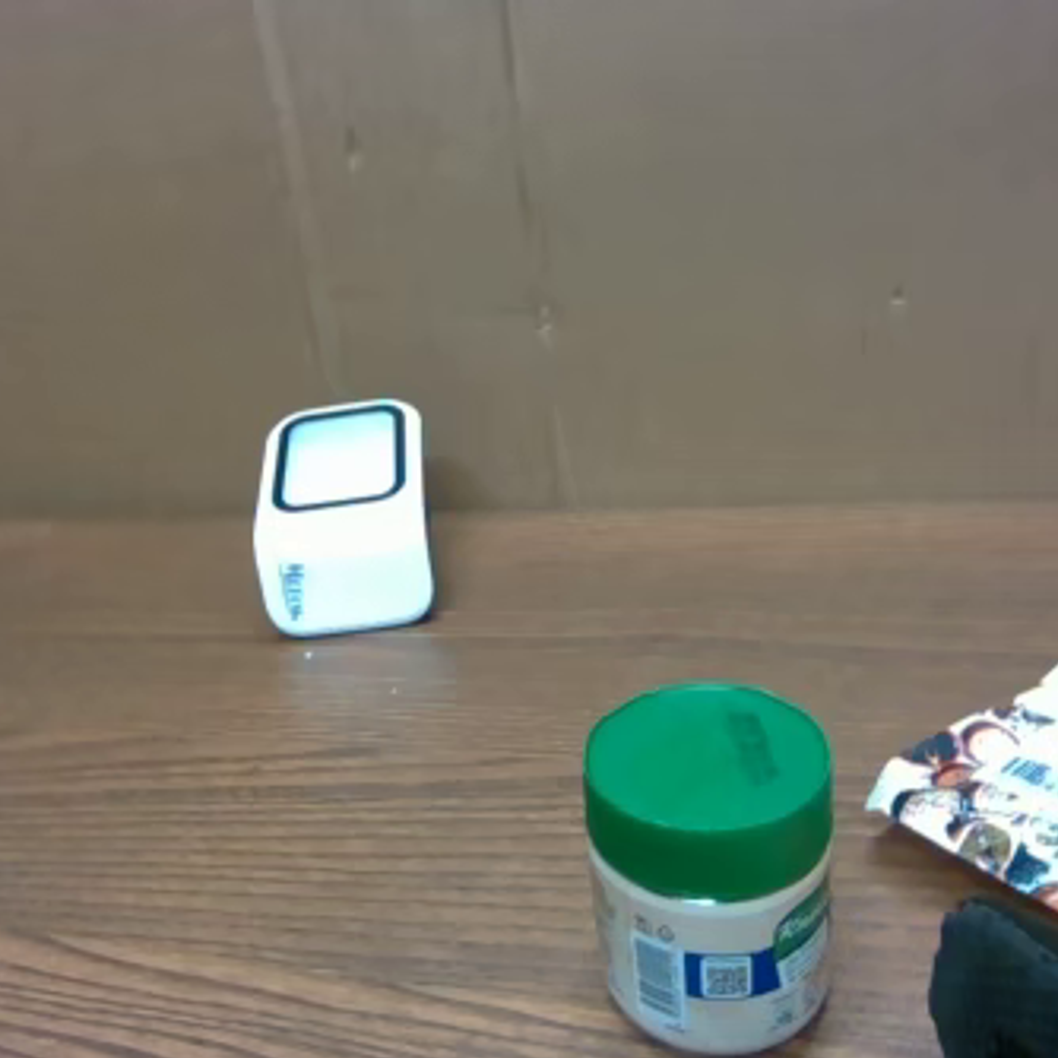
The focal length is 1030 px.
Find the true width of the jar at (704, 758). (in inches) 2.3 in
